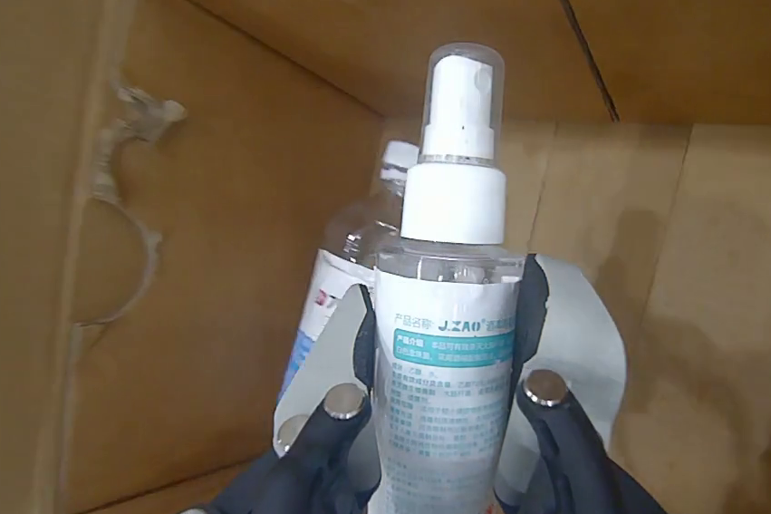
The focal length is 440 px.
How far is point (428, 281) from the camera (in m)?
0.097
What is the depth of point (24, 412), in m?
0.158
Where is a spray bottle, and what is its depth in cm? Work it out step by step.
Location: (452, 194)
Edges: (375, 304), (513, 318)
Size in pixels = sqrt((513 - 375)**2 + (318 - 304)**2) = 139 px
Actual size ~ 3.4 cm
Distance from the camera = focal length * actual size / size in pixels = 440 * 3.4 / 139 = 10.8 cm
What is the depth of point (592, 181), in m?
0.208
